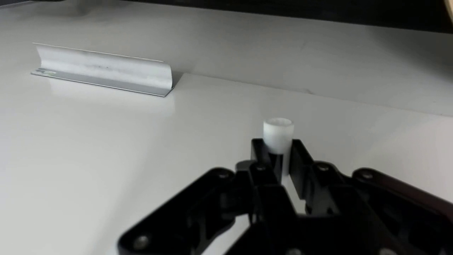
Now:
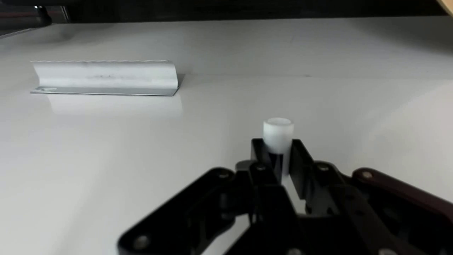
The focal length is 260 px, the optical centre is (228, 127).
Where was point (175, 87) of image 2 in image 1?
[168, 87]
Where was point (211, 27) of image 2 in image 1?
[226, 19]
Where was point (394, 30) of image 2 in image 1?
[413, 47]
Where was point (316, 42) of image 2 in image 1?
[326, 51]
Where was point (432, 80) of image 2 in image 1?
[431, 115]
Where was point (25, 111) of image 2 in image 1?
[22, 93]
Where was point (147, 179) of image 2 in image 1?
[117, 187]
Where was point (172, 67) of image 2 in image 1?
[168, 68]
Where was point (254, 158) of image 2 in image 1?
on the gripper
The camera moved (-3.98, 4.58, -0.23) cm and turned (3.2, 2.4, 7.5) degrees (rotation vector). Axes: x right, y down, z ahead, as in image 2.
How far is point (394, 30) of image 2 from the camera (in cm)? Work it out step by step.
Match in image 1: (413, 47)
Lens distortion: small
Corrected for the turn = (413, 47) rotated by (-3.2, -2.4, -7.5) degrees = (384, 43)
Shift in y = 43 − 30 = 13 px
Pixels from centre = 43 − 127 = -84 px
Depth = (focal length × move down − pixels from centre × move ahead) ÷ shift = (260 × 4.58 − (-84) × (-0.23)) ÷ 13 = (1190.8 − 19.32) ÷ 13 = 1171.48 ÷ 13 = 90.1 cm
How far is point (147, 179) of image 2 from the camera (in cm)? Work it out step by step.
Match in image 1: (117, 187)
Lens distortion: small
Corrected for the turn = (117, 187) rotated by (-3.2, -2.4, -7.5) degrees = (112, 219)
Shift in y = 219 − 179 = 40 px
Pixels from centre = 219 − 127 = 92 px
Depth = (focal length × move down − pixels from centre × move ahead) ÷ shift = (260 × 4.58 − 92 × (-0.23)) ÷ 40 = (1190.8 − (-21.16)) ÷ 40 = 1211.96 ÷ 40 = 30.3 cm
